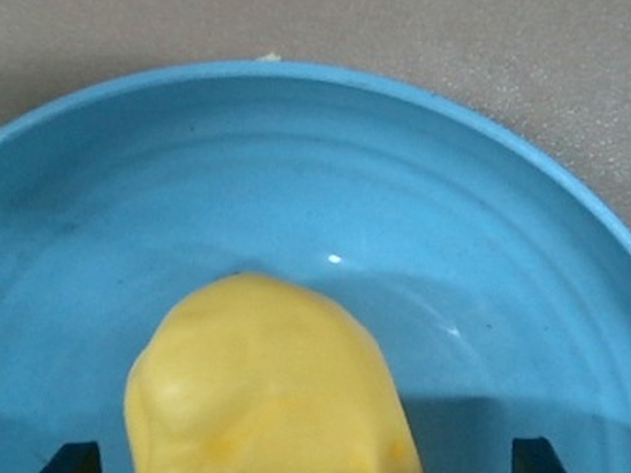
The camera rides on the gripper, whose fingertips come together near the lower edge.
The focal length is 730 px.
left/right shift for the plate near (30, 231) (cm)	6 left
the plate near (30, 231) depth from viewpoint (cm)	15
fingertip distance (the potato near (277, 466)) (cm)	5
